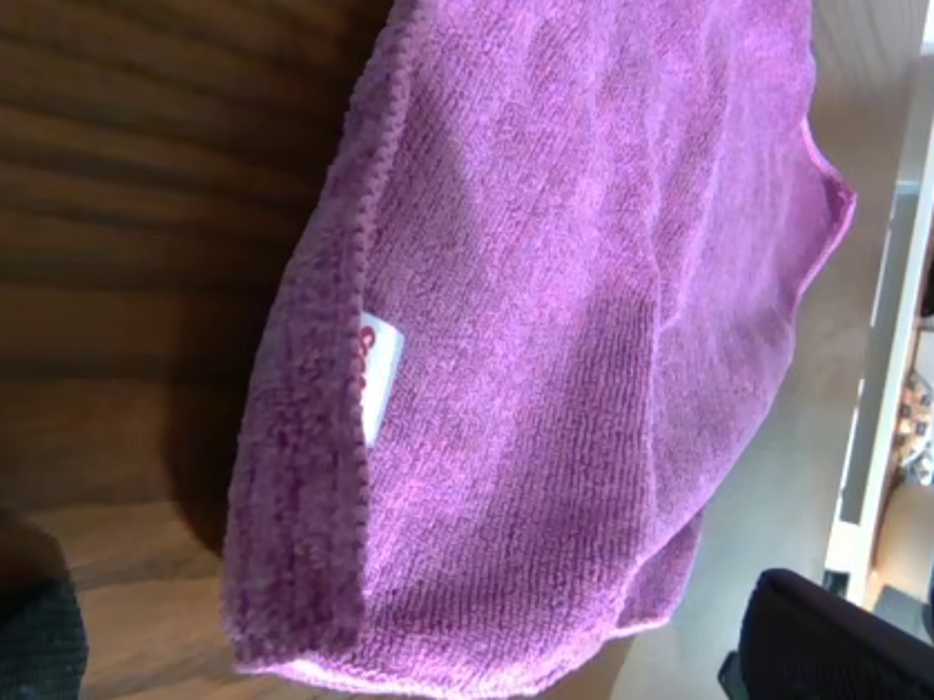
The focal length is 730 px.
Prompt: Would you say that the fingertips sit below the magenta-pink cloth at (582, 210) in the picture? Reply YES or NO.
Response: YES

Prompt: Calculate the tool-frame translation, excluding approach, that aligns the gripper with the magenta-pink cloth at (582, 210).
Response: 47 mm right; 24 mm up

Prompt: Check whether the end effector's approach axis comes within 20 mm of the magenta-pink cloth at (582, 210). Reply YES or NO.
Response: NO

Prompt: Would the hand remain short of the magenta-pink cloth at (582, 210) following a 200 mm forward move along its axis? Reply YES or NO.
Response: NO

